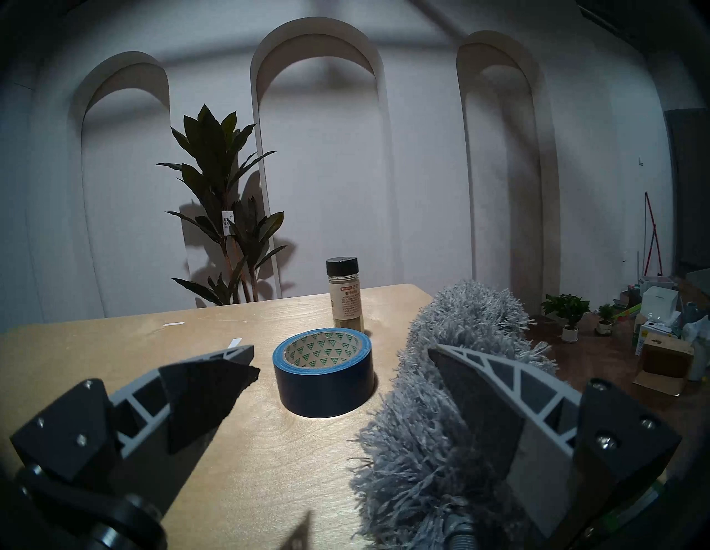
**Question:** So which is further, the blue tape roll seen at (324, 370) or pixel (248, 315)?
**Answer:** Pixel (248, 315).

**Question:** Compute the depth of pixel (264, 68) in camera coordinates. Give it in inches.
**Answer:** 62.2in.

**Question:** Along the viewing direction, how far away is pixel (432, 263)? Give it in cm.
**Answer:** 174.6cm.

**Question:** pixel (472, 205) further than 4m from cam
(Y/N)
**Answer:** N.

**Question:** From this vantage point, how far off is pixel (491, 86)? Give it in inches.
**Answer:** 71.0in.

